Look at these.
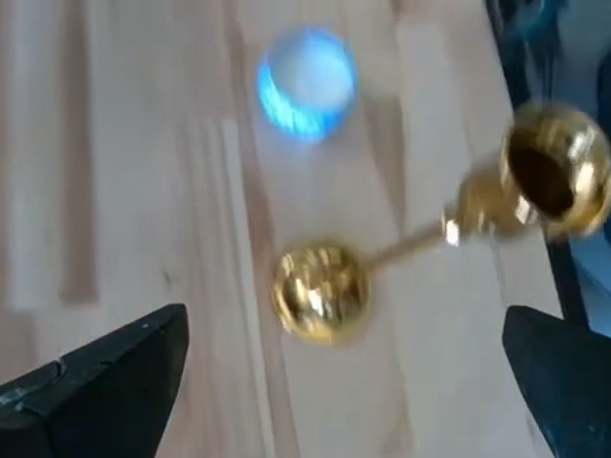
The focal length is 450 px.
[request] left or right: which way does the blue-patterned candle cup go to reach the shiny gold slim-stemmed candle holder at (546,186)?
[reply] right
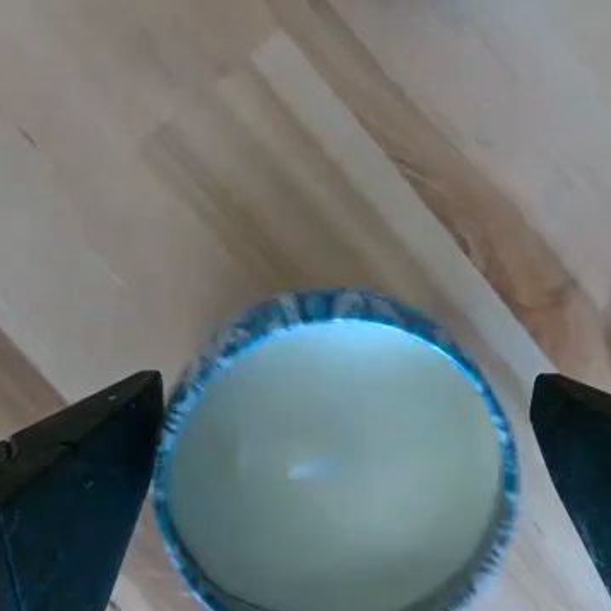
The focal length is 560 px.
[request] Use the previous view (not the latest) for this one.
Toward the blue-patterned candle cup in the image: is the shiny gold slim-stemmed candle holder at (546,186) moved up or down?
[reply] up
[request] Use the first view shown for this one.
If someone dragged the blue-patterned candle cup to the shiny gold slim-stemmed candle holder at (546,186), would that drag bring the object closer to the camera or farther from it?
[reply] closer
